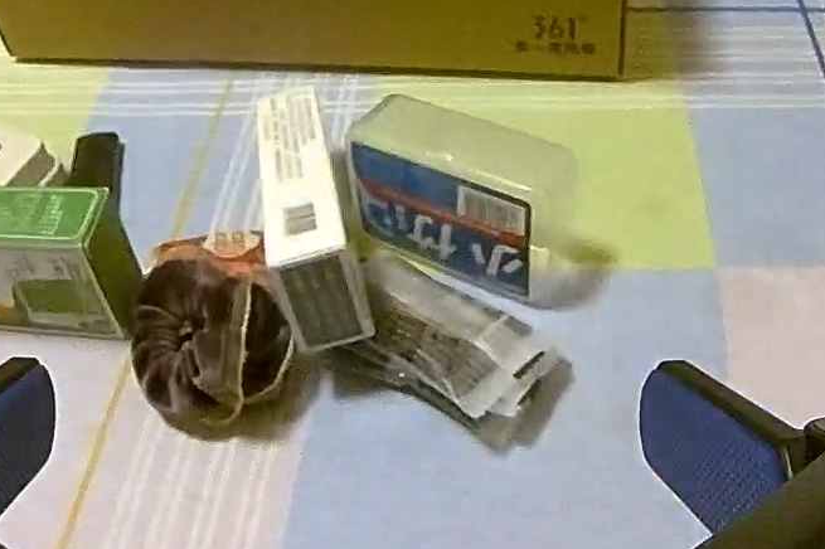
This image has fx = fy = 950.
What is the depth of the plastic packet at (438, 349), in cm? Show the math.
True size ≈ 3.9 cm
Endpoints: (416, 391), (469, 294)
Size in the image = √((469 − 416)² + (391 − 294)²) = 111 px
Depth = focal length × true size ÷ size in the image = 950 × 3.9 ÷ 111 = 33.4 cm
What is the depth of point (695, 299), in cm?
34.1
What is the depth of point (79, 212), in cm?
34.1
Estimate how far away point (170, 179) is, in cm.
43.3
